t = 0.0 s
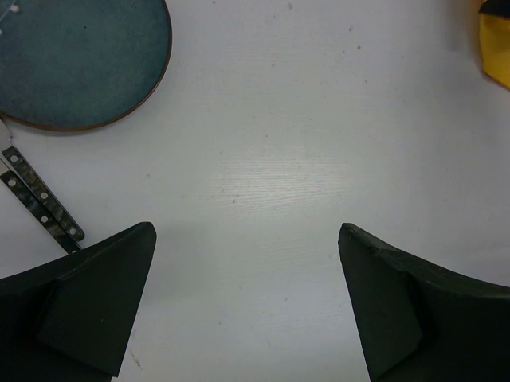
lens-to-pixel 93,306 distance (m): 0.096
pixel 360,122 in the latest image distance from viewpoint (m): 0.414
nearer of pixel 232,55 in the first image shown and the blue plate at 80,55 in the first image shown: blue plate at 80,55 in the first image shown
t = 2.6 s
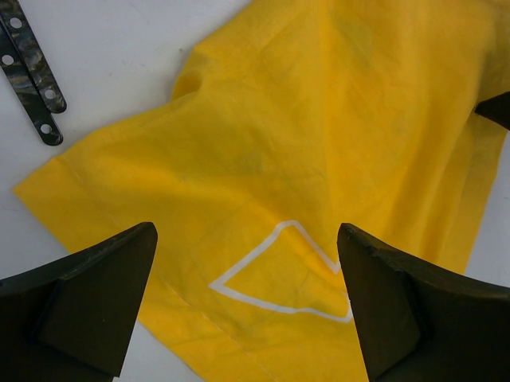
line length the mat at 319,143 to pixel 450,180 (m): 0.183
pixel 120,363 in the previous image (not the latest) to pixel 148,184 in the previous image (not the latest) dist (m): 0.250
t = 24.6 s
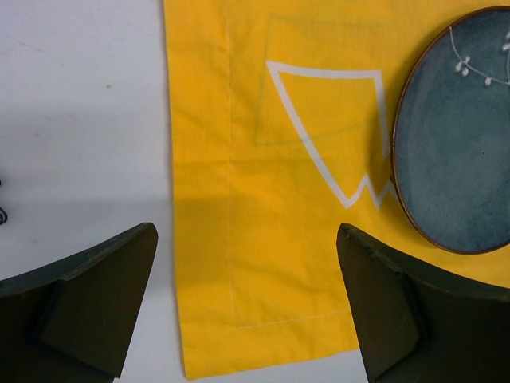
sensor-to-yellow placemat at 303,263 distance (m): 0.264
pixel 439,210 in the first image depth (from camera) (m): 0.444
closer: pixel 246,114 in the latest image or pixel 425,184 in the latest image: pixel 246,114 in the latest image
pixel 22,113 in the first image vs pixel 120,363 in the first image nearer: pixel 120,363 in the first image
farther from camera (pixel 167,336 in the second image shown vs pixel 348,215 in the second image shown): pixel 348,215 in the second image shown
